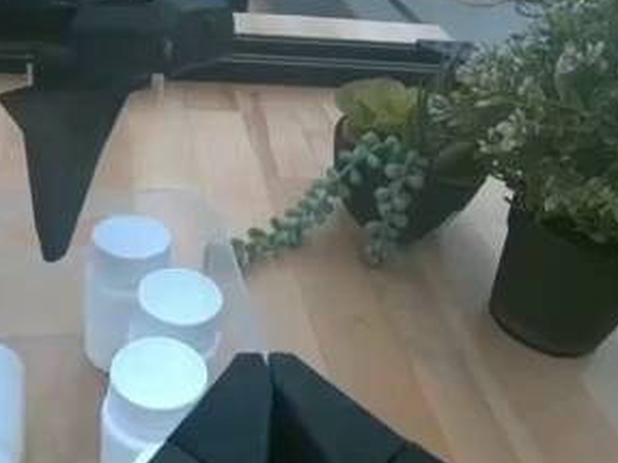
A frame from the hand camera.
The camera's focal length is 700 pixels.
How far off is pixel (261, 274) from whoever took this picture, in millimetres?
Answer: approximately 420 millimetres
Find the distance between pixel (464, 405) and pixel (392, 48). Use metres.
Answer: approximately 0.471 metres
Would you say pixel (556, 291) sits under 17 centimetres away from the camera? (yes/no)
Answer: no
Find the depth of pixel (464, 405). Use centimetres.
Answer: approximately 36.3 centimetres
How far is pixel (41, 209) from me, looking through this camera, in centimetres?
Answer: approximately 25.0 centimetres
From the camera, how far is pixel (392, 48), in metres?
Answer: approximately 0.745 metres
